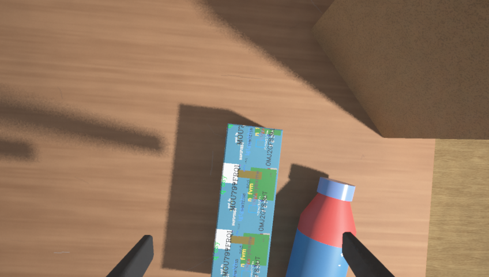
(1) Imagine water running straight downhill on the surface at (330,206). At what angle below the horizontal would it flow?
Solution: 36 deg
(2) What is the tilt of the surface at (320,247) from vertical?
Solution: 63 deg
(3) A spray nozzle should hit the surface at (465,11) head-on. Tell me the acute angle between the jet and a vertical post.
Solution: 90 deg
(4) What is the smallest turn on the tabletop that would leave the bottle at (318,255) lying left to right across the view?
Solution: 76 deg
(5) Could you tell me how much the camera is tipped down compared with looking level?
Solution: 86 deg
